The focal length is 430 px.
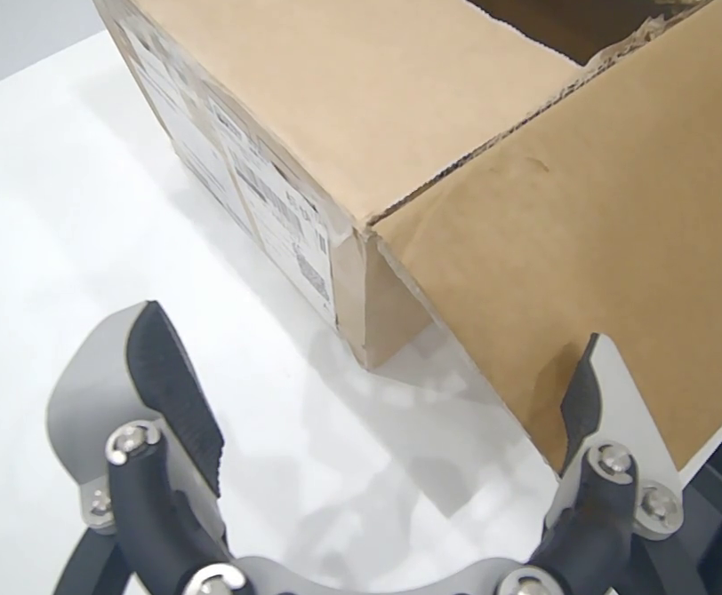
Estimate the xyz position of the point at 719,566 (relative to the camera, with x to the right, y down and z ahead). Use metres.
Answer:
(0.468, 0.351, 0.494)

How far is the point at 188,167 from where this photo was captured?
13.02 inches

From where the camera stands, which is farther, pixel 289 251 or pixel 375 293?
pixel 289 251

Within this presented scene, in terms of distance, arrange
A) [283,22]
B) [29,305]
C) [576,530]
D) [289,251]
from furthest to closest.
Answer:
[29,305] > [289,251] > [283,22] > [576,530]

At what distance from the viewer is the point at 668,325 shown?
135mm

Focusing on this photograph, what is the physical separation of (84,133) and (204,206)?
125 millimetres

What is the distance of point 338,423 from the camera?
0.26 meters

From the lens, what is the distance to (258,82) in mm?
153

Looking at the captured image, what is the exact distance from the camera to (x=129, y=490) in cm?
7.3

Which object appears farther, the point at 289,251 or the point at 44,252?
the point at 44,252

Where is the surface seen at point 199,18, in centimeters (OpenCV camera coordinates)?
(-6.4, -11.0, 16.8)

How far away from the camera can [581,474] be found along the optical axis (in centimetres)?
7.8

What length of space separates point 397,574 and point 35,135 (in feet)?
1.39

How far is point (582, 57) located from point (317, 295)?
0.29 meters

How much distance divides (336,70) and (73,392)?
0.428 feet

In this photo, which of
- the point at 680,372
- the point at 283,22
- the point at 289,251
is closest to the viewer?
the point at 680,372

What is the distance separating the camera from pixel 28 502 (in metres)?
0.24

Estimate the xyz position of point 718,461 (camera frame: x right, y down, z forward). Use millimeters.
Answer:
(465, 213, 509)

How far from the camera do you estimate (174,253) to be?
1.011 feet

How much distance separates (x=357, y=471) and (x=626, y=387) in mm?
187

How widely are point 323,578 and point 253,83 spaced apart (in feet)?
0.81

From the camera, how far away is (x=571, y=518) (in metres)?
0.07
